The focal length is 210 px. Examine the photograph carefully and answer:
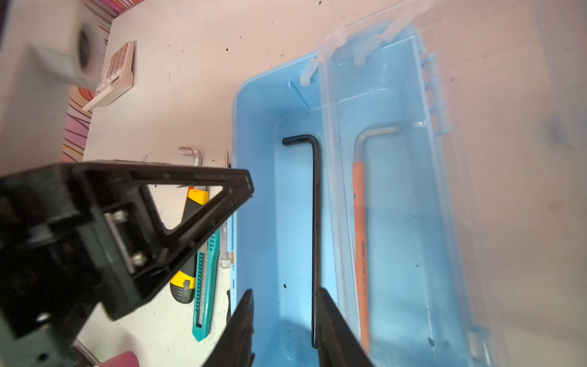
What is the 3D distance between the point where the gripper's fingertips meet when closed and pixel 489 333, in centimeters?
10.7

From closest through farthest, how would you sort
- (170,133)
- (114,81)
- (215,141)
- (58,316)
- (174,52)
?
(58,316) < (215,141) < (170,133) < (174,52) < (114,81)

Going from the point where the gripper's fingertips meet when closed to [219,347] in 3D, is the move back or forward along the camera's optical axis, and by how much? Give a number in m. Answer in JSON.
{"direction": "back", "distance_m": 0.032}

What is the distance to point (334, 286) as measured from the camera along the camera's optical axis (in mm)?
201

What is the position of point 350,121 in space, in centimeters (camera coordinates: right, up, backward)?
(7.2, 6.0, -21.6)

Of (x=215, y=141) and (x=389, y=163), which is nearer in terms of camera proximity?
(x=389, y=163)

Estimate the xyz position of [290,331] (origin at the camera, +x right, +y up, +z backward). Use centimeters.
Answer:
(0.9, -14.5, -21.3)

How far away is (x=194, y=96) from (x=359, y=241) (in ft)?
1.072

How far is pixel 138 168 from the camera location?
96mm

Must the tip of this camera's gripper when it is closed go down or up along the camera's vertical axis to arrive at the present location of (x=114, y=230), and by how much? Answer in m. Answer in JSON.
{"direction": "up", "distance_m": 0.031}

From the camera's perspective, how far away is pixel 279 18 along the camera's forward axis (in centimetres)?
28.5

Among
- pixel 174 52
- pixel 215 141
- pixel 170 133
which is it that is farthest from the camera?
pixel 174 52

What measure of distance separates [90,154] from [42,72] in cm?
54.6

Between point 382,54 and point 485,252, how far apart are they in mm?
160

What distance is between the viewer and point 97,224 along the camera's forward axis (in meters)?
0.084

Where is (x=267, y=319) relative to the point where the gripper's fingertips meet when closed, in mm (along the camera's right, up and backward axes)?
(-13, -75, -106)

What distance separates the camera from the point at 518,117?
0.519 ft

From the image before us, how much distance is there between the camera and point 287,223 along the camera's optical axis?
233mm

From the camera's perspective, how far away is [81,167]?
8.2cm

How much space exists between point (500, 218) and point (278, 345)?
0.221m

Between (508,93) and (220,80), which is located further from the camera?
(220,80)

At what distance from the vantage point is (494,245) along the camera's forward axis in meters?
0.154

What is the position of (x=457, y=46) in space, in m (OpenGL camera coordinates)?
(0.157, 0.114, -0.184)

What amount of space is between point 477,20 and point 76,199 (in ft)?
0.997

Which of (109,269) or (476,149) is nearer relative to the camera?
(109,269)

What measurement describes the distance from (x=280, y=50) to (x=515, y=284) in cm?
31.6

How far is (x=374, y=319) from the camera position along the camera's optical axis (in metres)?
0.182
